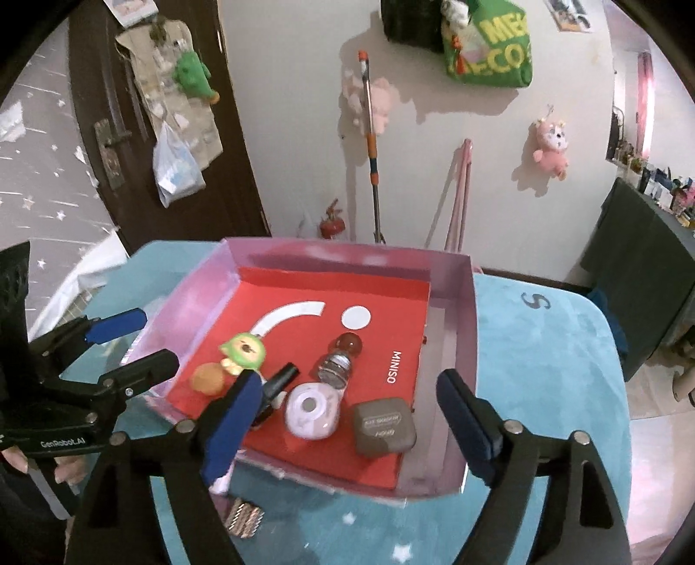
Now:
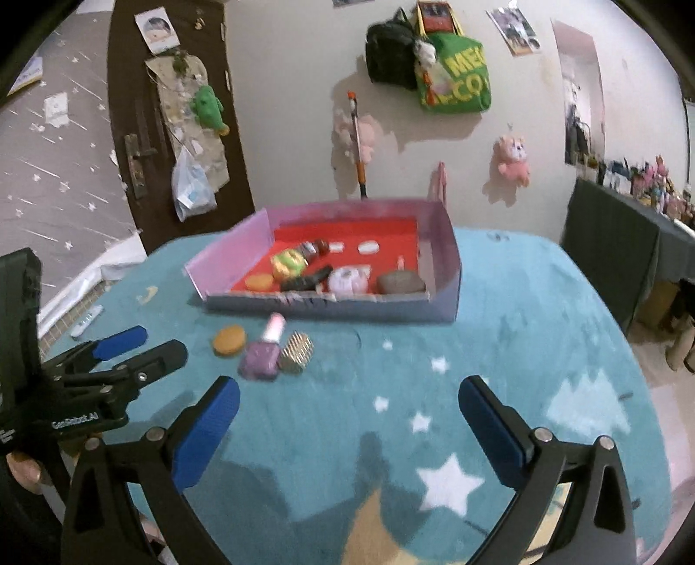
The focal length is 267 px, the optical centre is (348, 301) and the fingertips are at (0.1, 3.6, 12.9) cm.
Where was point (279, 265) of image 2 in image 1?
[227, 364]
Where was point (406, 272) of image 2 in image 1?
[394, 405]
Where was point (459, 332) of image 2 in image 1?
[441, 511]
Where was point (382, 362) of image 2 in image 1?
[338, 542]
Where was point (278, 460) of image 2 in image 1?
out of view
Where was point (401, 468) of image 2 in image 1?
out of view
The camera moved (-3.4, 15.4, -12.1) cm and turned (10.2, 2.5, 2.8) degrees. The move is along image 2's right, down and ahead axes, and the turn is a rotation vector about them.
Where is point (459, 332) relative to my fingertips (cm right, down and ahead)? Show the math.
Match in image 1: (441, 511)
Lens distortion: too large to triangulate
Depth by eye ≈ 24.5 cm
Right of the camera ≈ 11.0 cm
Down from the camera ≈ 3.0 cm
Offset = (right, down, depth) - fingertips = (11.0, 3.0, 24.5) - (0.1, 3.6, 12.9) = (10.9, -0.6, 11.6) cm
Between the fingers? no
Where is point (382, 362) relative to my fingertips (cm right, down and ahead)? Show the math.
Match in image 1: (338, 542)
Lens distortion: too large to triangulate
Depth by eye ≈ 22.9 cm
Right of the camera ≈ 3.1 cm
Down from the camera ≈ 5.4 cm
Offset = (right, down, depth) - fingertips = (3.1, 5.4, 22.9) - (0.1, 3.6, 12.9) = (3.0, 1.8, 10.0) cm
Between the fingers? no
